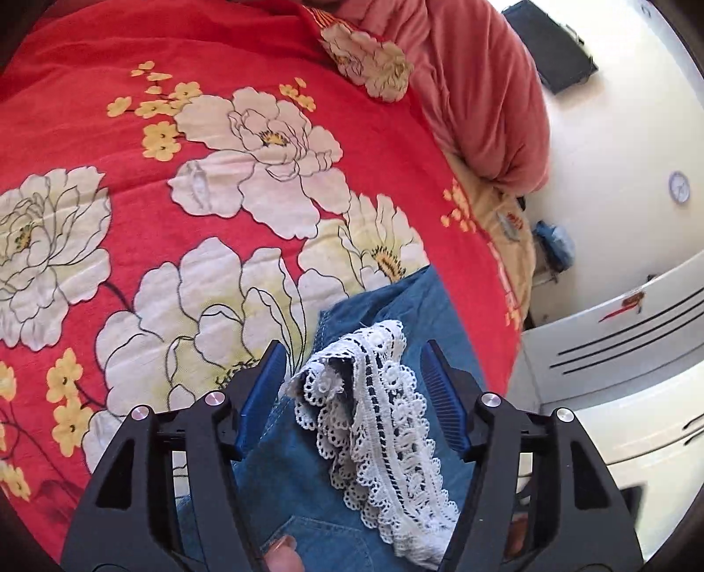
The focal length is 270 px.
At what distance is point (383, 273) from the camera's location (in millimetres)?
221

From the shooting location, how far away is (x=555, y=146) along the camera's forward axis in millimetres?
1324

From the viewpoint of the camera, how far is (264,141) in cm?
19.0

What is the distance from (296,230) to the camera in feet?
0.598

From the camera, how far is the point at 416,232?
0.284 m

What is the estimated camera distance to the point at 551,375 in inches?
65.29

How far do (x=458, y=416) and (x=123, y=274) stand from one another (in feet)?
0.515

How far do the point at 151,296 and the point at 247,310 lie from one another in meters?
0.055

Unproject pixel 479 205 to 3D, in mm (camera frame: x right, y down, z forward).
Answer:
(261, -153, 494)

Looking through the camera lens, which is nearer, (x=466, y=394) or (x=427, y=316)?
(x=466, y=394)

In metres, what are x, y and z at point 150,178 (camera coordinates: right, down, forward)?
(-0.123, -0.062, 0.123)

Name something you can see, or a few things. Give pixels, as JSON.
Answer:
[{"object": "white crochet lace hem", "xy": [387, 422]}]

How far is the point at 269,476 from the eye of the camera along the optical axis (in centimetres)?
9.8

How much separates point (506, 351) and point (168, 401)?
37.7 centimetres

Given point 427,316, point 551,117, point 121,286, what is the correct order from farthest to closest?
point 551,117 > point 427,316 > point 121,286

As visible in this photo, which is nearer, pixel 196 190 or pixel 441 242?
pixel 196 190

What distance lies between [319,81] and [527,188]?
54.0cm

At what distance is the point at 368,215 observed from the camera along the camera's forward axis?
0.787ft
